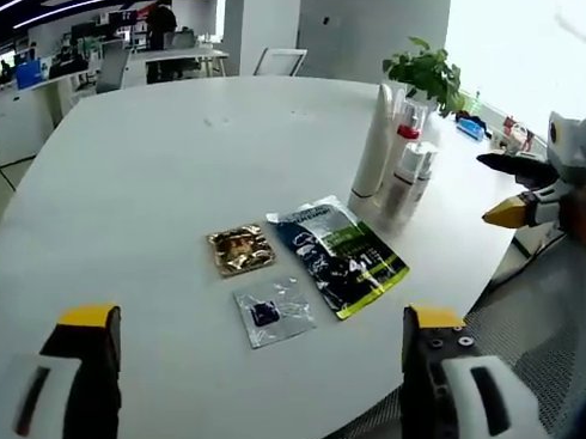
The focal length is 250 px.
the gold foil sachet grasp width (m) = 0.062
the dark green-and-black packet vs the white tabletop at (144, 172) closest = dark green-and-black packet
